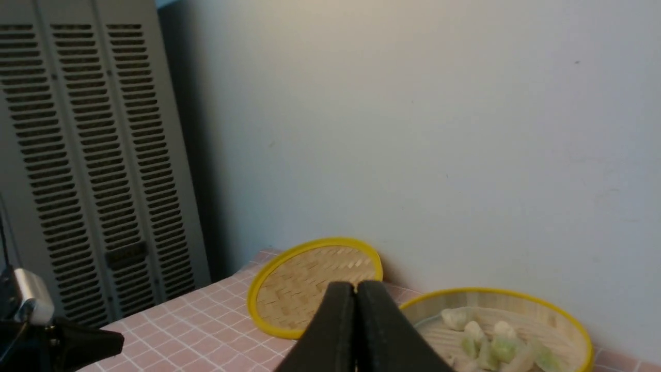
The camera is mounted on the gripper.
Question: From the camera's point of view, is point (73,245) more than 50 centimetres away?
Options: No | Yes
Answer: Yes

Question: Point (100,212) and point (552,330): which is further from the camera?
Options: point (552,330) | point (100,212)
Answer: point (100,212)

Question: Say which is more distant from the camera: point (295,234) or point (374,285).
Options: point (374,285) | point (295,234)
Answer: point (295,234)

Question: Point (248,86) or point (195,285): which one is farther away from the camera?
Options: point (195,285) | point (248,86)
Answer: point (195,285)

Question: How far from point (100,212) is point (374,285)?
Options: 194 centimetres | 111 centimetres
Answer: 111 centimetres

